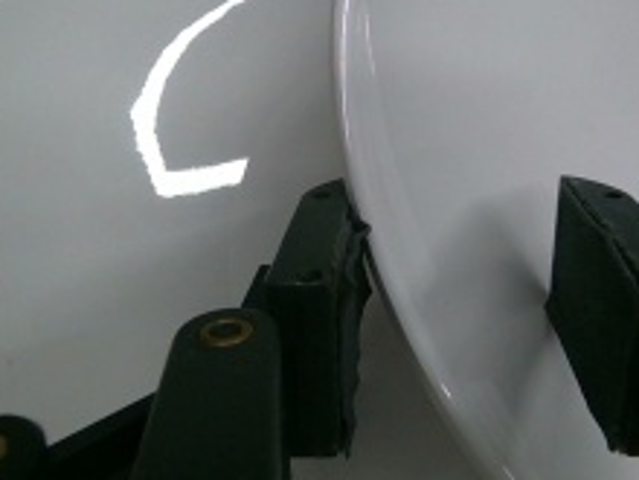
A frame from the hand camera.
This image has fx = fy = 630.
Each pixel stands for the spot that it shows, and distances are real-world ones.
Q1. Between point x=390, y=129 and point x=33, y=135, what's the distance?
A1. Around 0.066 meters, point to point.

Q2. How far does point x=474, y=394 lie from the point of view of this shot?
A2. Its depth is about 0.084 meters.

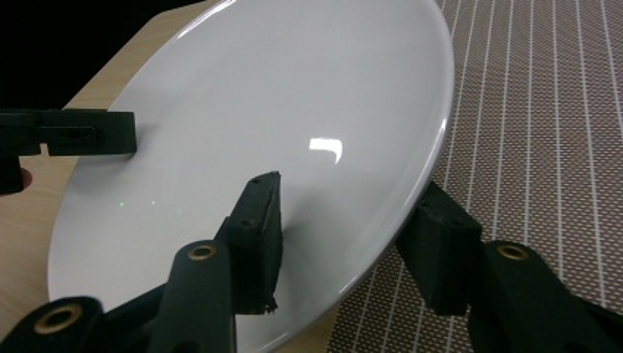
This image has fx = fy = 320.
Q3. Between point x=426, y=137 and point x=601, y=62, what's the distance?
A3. Around 0.182 meters, point to point.

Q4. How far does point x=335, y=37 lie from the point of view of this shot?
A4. Its depth is about 0.141 meters.

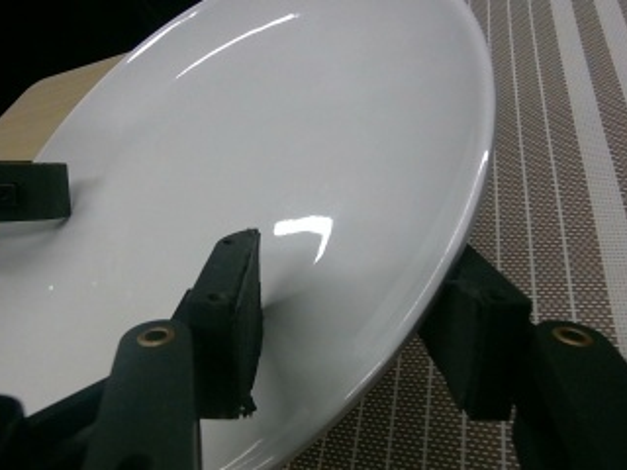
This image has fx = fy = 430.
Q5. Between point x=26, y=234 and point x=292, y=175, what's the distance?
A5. Around 0.127 meters, point to point.

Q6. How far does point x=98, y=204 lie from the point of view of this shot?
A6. Its depth is about 0.176 meters.

